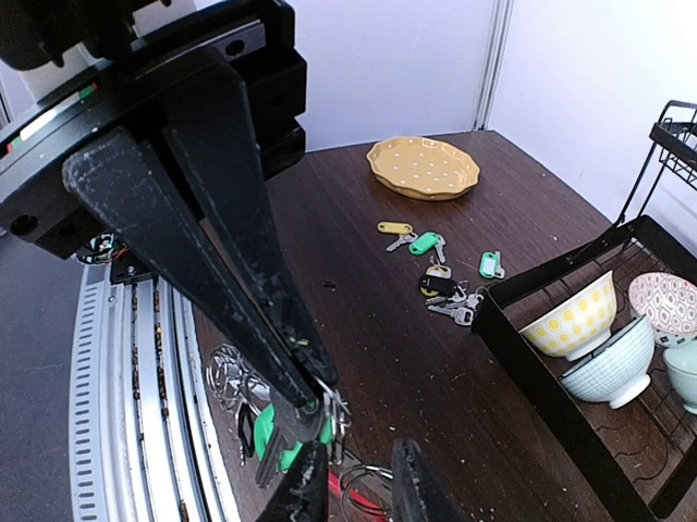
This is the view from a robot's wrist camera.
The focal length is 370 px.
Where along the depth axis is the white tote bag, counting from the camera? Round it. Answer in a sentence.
I can't see the white tote bag here.
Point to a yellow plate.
(423, 165)
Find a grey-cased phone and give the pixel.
The camera can't see the grey-cased phone from here.
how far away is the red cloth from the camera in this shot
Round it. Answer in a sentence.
I can't find the red cloth in this picture.
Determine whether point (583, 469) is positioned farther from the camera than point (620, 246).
no
